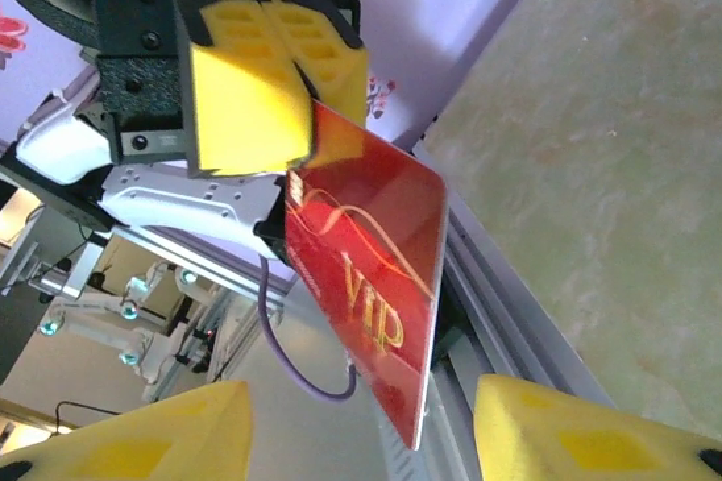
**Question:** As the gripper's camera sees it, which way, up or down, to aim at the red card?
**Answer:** Up in the wrist-cam view.

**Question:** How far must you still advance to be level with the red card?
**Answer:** About 1.0 inches, forward only.

